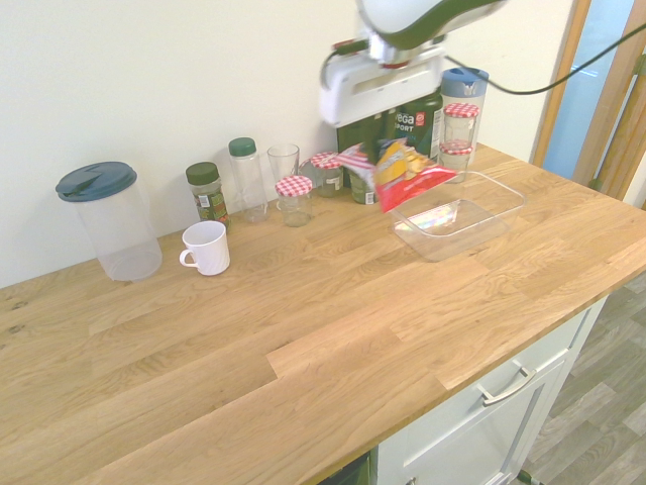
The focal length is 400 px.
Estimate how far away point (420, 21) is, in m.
0.350
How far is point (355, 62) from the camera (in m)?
0.493
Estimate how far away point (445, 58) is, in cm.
56.6
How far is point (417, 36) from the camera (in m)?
0.366
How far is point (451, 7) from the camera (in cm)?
33.0
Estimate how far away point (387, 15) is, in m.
0.361
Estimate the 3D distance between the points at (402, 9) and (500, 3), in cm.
13.0
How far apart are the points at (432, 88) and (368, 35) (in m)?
0.149
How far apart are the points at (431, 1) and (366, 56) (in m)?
0.177
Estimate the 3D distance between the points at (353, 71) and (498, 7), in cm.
16.6
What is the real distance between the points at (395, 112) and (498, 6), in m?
0.200
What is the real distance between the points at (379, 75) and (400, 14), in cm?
16.8
